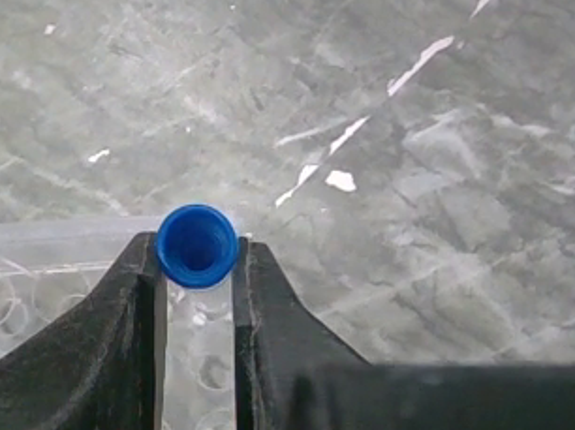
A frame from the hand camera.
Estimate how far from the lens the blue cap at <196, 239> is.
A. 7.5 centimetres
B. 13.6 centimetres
B
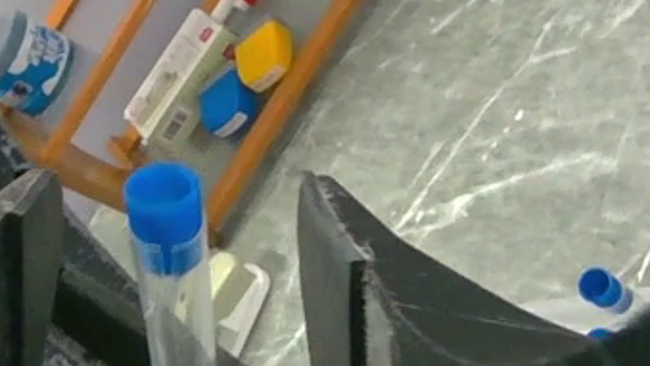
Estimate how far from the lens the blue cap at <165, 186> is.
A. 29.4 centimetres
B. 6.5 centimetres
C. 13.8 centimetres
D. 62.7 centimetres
C
